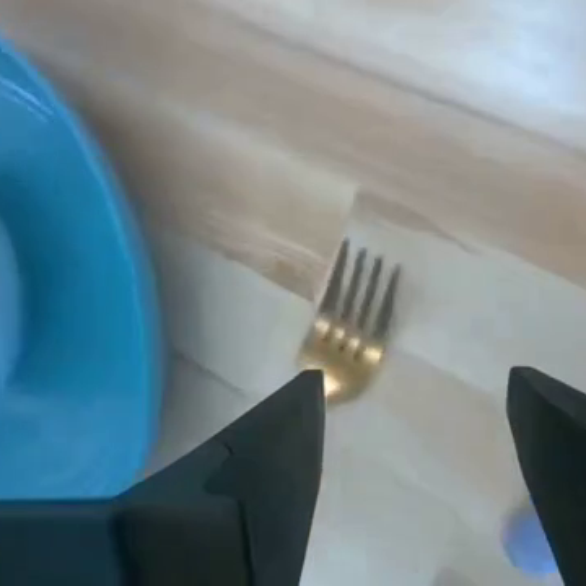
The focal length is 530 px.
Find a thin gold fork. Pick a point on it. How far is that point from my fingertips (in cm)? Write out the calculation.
Where the fingertips would meet: at (418, 384), depth ≈ 10.9 cm
Thin gold fork: at (342, 349), depth ≈ 18.7 cm
Ahead = object depth - fingertip depth = 18.7 - 10.9 = 7.8 cm
Right of the fingertips ≈ -1.9 cm
Down from the fingertips ≈ 0.1 cm
Total distance = sqrt(ahead^2 + right^2 + down^2) = sqrt(7.8^2 + (-1.9)^2 + 0.1^2) = 8.0 cm
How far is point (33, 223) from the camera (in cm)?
21.6
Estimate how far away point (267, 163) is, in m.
0.186
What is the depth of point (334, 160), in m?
0.178
